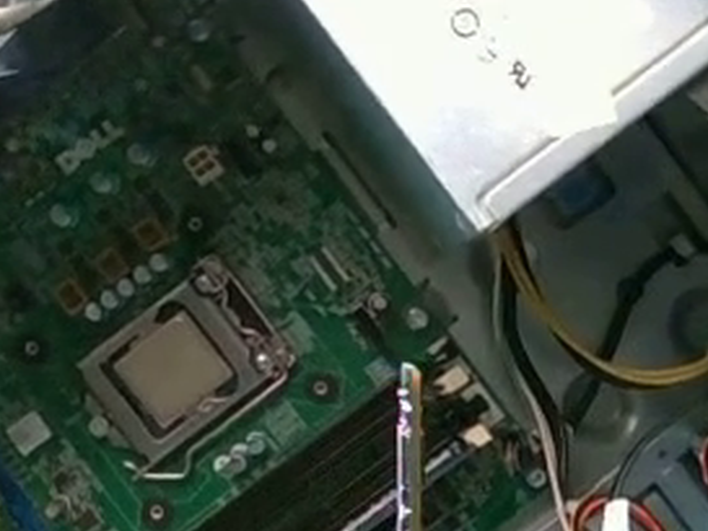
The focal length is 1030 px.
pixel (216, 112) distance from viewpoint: 37.7 centimetres
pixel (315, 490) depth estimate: 36.4 centimetres
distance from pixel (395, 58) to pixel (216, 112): 15.3 centimetres
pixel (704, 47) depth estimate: 23.9 centimetres
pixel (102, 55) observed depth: 37.7 centimetres
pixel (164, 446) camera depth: 36.5 centimetres
